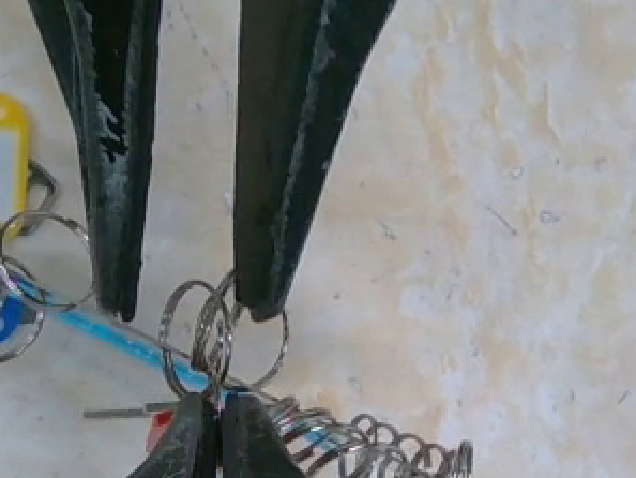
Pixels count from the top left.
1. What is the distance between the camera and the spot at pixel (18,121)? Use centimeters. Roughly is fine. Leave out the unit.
27
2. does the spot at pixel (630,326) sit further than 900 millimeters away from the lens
no
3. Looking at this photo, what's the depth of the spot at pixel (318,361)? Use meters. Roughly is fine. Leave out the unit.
0.32
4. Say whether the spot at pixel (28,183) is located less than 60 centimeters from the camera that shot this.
yes
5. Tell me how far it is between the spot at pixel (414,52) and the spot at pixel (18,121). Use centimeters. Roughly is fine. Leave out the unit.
16
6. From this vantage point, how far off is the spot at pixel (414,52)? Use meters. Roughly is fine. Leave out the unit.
0.34
